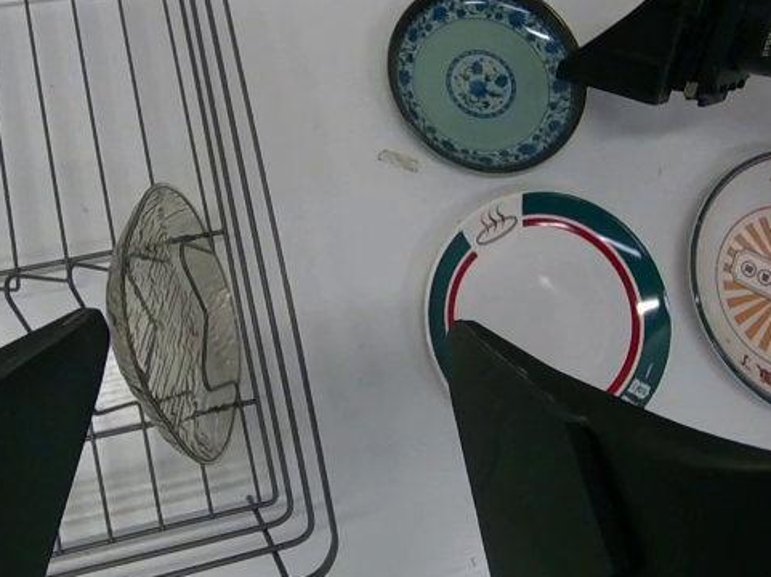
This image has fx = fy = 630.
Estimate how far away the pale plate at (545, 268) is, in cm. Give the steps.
Actual size: about 17.4 cm
Edge pixels: (432, 271), (668, 311)
Size in pixels = sqrt((668 - 432)^2 + (311 - 271)^2) = 239 px
Distance from the camera = focal length * actual size / size in pixels = 630 * 17.4 / 239 = 45.9 cm
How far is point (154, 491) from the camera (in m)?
0.393
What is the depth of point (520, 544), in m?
0.102
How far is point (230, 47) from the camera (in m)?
0.452
